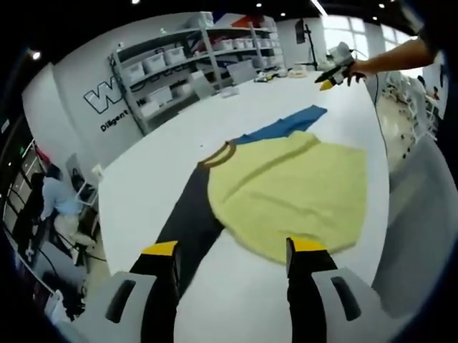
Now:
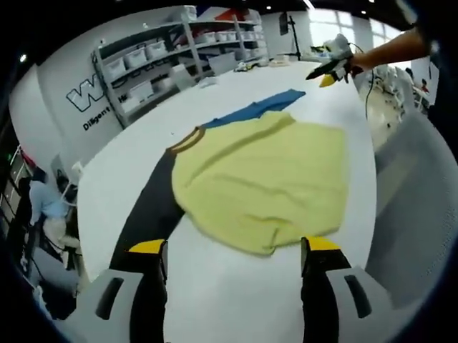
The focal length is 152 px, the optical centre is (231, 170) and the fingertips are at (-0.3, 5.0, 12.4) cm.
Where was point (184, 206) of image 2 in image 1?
[224, 221]
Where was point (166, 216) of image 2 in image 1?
[206, 231]
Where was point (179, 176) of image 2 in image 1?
[215, 192]
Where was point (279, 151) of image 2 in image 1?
[308, 172]
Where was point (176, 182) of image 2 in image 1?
[213, 197]
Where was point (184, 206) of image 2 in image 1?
[224, 222]
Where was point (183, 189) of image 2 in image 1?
[221, 204]
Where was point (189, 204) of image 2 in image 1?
[228, 219]
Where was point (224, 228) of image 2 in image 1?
[262, 243]
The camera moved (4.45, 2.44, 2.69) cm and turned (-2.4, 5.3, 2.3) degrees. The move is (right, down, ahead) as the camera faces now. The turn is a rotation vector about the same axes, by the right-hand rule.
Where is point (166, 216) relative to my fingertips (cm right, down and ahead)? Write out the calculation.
Match in image 1: (206, 231)
Lens distortion: too large to triangulate
Depth ~ 24.1 cm
Right of the camera ~ -11.5 cm
Down from the camera ~ 8.1 cm
Offset = (right, down, depth) - fingertips = (-11.5, 8.1, 24.1) - (-0.3, 5.0, 12.4) = (-11.2, 3.1, 11.7) cm
Would the fingertips close on that exact spot? no
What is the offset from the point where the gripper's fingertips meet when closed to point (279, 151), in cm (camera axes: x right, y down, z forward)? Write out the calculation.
Match in image 1: (308, 172)
Lens distortion: too large to triangulate
Depth ~ 30.1 cm
Right of the camera ~ 9.8 cm
Down from the camera ~ -4.1 cm
Offset = (right, down, depth) - fingertips = (9.8, -4.1, 30.1) - (-0.3, 5.0, 12.4) = (10.1, -9.1, 17.7) cm
Would the fingertips close on that exact spot? no
